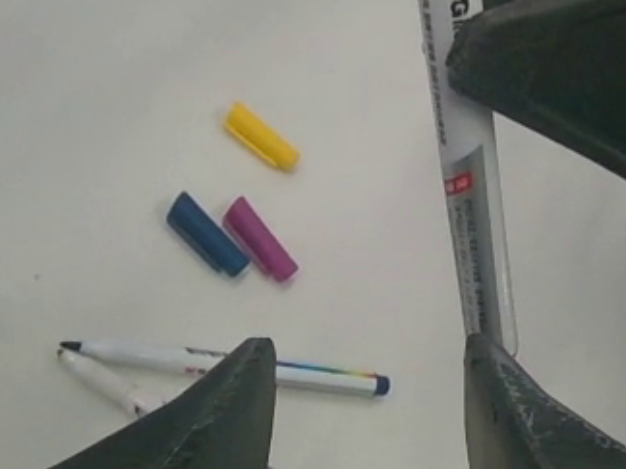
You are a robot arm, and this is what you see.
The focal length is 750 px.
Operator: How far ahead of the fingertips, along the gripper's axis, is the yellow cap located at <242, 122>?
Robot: Roughly 19.8 centimetres.
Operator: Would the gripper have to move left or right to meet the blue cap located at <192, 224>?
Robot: Left, as far as I can tell.
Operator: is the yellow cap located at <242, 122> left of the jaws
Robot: Yes
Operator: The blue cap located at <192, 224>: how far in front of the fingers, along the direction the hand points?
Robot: That'd be 13.2 centimetres.
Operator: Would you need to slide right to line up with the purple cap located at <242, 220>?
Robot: No
